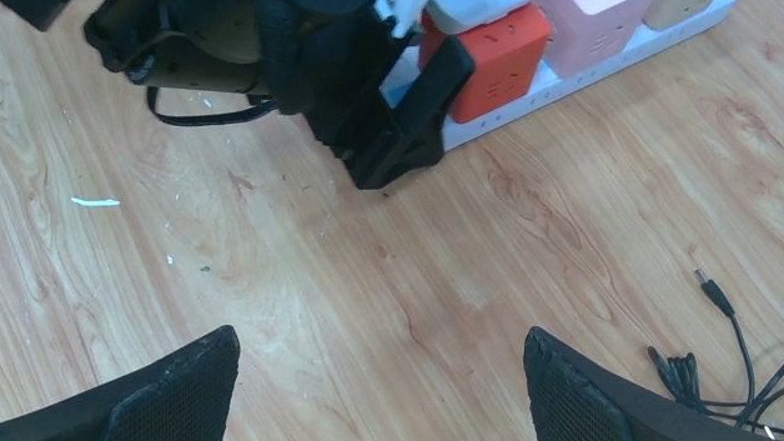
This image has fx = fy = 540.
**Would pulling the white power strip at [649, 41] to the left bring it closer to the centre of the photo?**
yes

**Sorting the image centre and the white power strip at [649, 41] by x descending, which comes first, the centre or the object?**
the object

